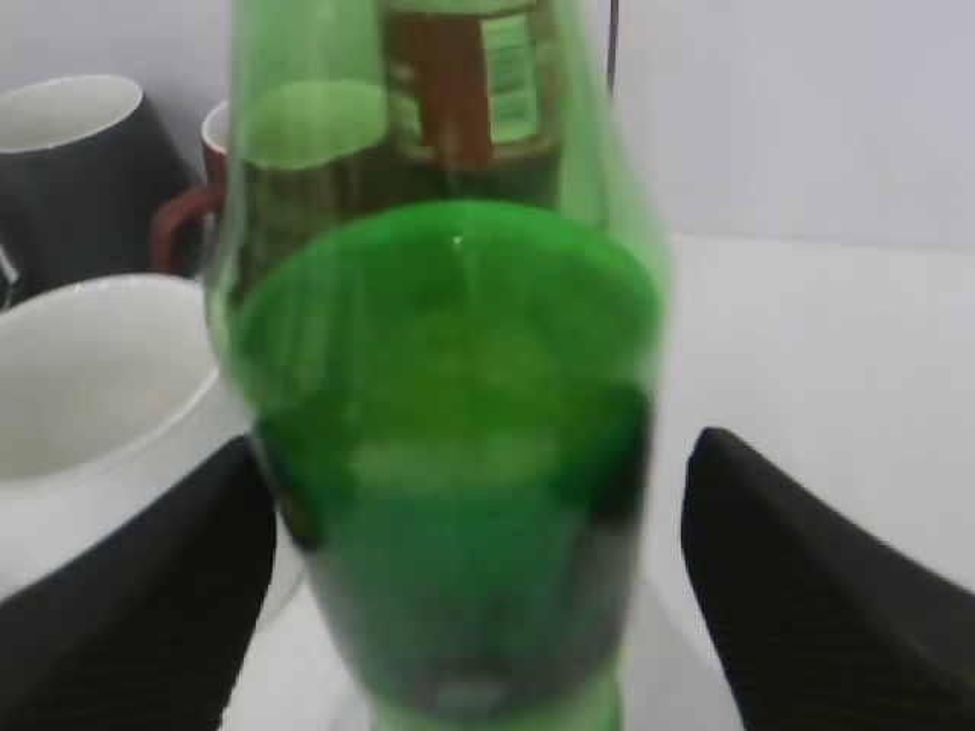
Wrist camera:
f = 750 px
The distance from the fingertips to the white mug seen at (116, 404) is 164 mm.
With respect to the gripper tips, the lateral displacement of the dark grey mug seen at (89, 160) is 167 mm left.
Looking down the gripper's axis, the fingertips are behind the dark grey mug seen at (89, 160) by 235 mm.
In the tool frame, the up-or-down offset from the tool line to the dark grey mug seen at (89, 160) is 8 mm up.
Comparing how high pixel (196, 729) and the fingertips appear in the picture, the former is lower.
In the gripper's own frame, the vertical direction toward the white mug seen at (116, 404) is down.
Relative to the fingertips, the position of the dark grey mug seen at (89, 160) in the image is higher.
